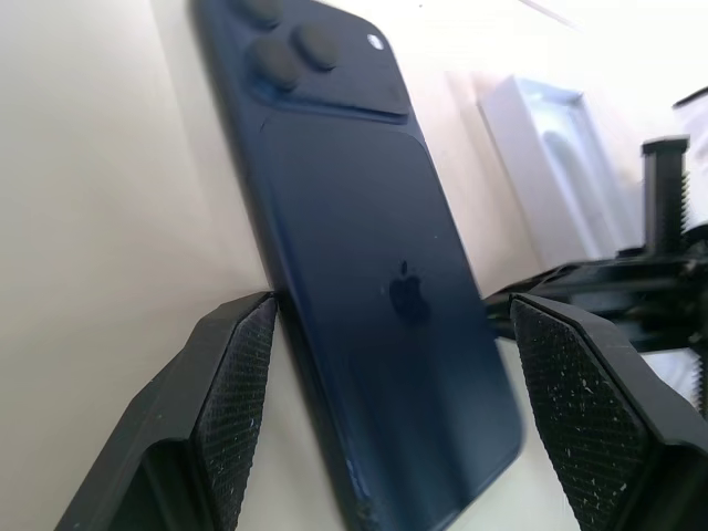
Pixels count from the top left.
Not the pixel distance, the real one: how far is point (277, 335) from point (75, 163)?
Approx. 56 mm.
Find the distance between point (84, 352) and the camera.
Approx. 78 mm.
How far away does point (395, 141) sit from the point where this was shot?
Approx. 145 mm.
